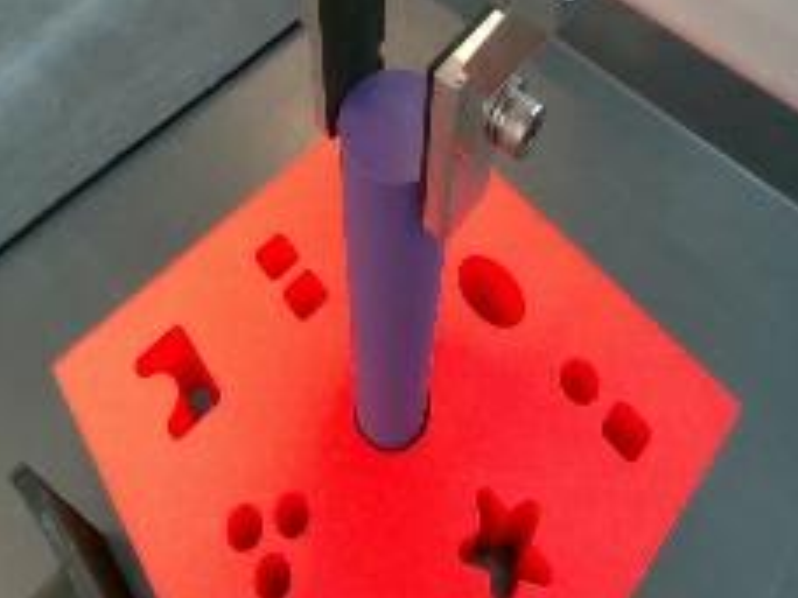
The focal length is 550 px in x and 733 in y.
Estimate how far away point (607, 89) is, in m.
0.414
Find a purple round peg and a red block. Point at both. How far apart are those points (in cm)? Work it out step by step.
Purple round peg: pixel (393, 264), depth ≈ 15.7 cm
Red block: pixel (295, 561), depth ≈ 22.1 cm
Difference across the image ≈ 9.8 cm
Depth difference = 22.1 - 15.7 = 6.4 cm
Distance = sqrt(difference across the image^2 + depth difference^2) = sqrt(9.8^2 + 6.4^2) = 11.7 cm
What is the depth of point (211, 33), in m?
0.418
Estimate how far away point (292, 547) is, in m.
0.223
